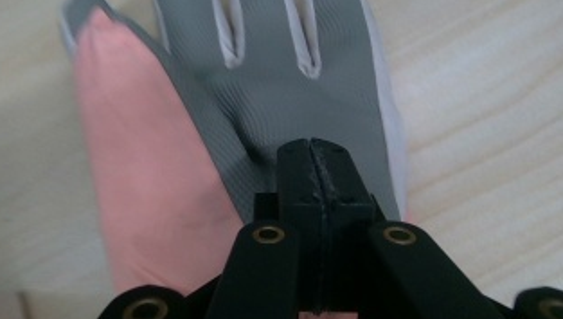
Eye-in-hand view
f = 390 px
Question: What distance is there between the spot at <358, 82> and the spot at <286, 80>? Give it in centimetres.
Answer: Estimated: 2.4cm.

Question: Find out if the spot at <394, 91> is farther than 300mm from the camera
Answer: No

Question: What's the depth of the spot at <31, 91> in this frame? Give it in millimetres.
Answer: The depth is 176mm.

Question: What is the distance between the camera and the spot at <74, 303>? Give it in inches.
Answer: It's about 5.9in away.

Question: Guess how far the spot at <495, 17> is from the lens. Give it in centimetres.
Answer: It's roughly 16.9cm from the lens.

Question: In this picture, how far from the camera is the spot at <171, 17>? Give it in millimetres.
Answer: 154mm, roughly.

